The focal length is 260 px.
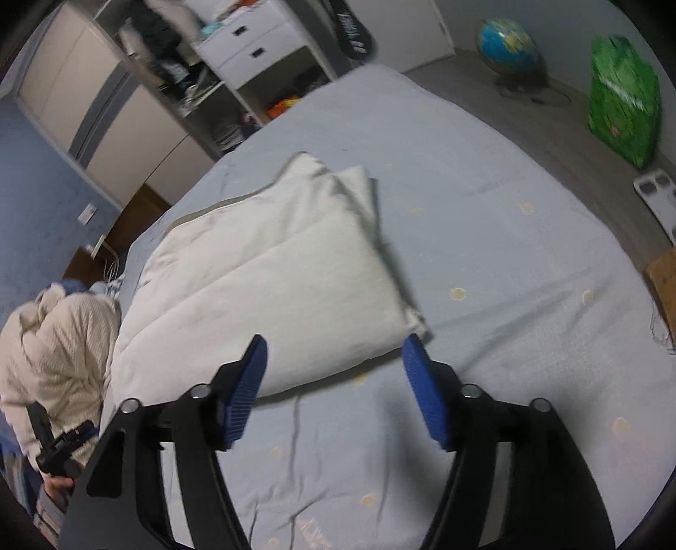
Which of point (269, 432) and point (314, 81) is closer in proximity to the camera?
point (269, 432)

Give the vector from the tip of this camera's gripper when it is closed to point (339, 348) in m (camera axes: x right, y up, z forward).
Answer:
(0.001, -0.018, 0.065)

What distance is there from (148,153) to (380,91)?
1.492m

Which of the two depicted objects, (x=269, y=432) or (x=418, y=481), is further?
(x=269, y=432)

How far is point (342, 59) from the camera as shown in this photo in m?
1.288

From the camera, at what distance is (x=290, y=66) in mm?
1363

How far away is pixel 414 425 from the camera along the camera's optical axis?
16.6 cm

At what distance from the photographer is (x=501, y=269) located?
0.190 meters

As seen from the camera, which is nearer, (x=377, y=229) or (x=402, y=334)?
(x=402, y=334)

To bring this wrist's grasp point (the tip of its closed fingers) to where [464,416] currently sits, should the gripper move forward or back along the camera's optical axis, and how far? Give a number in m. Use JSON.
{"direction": "back", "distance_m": 0.065}

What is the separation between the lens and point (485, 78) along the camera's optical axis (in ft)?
3.135

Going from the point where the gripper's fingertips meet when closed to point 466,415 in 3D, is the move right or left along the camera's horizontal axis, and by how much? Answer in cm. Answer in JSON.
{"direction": "right", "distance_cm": 3.8}

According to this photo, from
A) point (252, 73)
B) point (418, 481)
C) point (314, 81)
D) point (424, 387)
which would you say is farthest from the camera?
point (314, 81)

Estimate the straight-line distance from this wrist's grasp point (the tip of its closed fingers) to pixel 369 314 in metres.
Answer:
0.069

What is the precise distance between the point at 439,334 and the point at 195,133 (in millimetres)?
1674

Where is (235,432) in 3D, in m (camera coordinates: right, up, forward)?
(-0.033, -0.051, 0.069)

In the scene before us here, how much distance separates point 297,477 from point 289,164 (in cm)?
37.1

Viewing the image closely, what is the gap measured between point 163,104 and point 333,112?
121.9 cm

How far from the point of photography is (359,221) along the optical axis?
214mm

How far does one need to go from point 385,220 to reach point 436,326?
139mm

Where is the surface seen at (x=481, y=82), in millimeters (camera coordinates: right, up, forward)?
(782, 1048, 958)

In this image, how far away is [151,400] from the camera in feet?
0.912

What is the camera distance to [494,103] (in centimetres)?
82.1

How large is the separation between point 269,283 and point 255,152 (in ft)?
2.105

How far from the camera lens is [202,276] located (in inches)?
10.21

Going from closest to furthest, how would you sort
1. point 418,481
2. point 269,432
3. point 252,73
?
1. point 418,481
2. point 269,432
3. point 252,73

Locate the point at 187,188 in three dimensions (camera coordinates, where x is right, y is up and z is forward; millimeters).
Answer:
(-982, 578, 1451)
